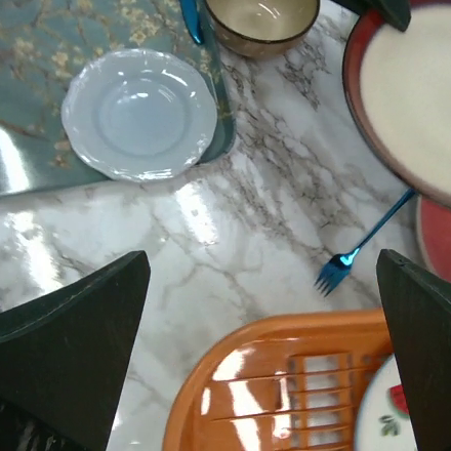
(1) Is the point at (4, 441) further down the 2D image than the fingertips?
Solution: yes
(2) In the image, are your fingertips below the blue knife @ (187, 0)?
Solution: yes
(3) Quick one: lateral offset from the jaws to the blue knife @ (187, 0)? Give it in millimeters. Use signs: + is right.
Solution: -98
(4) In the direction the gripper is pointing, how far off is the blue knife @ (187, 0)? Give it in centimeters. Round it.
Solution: 41
